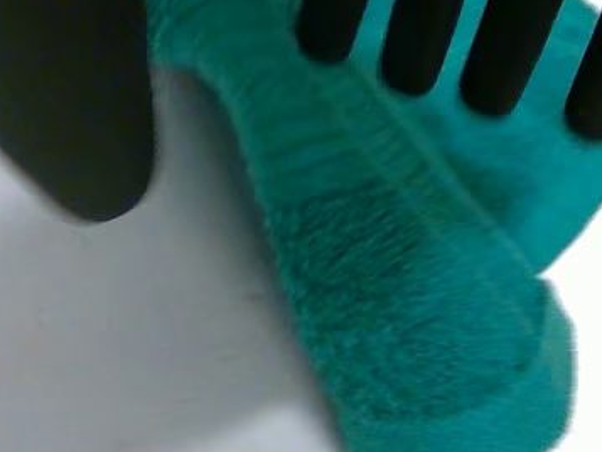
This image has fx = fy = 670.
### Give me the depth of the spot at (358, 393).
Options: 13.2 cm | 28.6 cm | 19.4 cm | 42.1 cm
13.2 cm

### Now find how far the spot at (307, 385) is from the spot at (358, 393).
1.7 cm

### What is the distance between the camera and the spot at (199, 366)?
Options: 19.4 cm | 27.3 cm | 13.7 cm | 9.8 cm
13.7 cm

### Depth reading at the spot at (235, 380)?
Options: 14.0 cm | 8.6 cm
14.0 cm

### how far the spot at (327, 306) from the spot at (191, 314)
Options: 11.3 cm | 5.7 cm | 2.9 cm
2.9 cm

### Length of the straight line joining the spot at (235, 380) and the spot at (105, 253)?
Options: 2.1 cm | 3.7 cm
3.7 cm

